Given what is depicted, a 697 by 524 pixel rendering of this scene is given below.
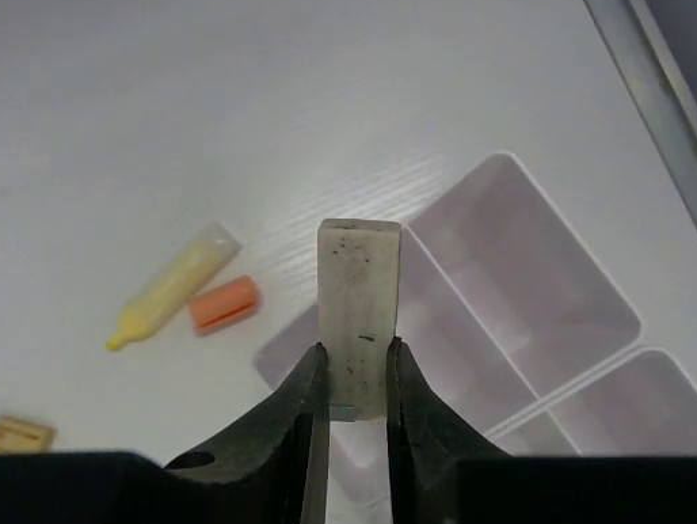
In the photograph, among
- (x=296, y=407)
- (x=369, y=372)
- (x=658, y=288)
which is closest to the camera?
(x=296, y=407)

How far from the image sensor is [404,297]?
0.334m

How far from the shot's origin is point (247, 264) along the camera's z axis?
346mm

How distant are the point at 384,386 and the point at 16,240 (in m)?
0.307

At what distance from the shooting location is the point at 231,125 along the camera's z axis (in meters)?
0.359

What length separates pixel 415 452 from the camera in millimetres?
75

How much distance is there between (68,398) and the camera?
0.337 m

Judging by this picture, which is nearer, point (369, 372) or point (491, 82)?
point (369, 372)

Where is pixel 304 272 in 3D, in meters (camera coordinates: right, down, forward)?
(-0.028, 0.007, 0.344)

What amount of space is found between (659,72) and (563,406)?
0.809 feet

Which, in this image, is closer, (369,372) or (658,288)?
(369,372)

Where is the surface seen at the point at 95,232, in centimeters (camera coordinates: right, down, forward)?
(-16.1, -1.8, 35.1)

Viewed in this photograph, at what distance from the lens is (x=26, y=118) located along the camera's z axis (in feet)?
1.195

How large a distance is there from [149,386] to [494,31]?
1.061 ft

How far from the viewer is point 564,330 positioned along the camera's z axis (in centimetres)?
25.9

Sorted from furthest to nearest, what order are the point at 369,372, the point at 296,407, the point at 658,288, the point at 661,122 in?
the point at 661,122, the point at 658,288, the point at 369,372, the point at 296,407

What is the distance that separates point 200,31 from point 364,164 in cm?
14.3

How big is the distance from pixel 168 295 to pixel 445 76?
22.8 cm

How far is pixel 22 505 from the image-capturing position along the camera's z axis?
0.033 metres

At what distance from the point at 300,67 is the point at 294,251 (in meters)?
0.124

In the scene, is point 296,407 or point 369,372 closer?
point 296,407

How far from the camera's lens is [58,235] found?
1.155 ft

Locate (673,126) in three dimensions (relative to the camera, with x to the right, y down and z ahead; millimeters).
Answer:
(228, -95, 365)
